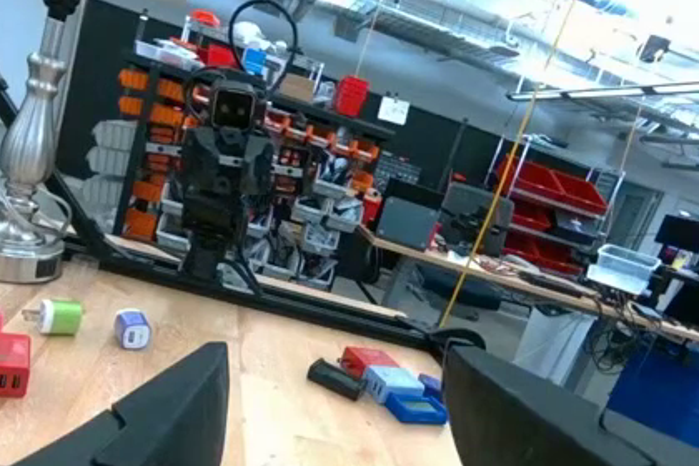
please estimate depth for the red block at (0, 351)
Roughly is fine.
~40 cm.
Relative to the gripper, is the red block at (0, 351) on the left? True or false?
True.
